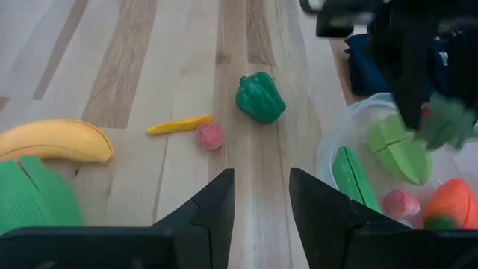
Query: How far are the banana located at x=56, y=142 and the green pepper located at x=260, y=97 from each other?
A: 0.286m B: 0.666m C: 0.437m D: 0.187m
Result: D
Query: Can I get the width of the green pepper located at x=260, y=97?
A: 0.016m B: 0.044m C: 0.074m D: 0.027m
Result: B
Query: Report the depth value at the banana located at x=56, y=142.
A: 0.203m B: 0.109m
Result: A
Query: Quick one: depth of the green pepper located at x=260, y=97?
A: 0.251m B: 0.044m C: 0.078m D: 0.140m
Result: A
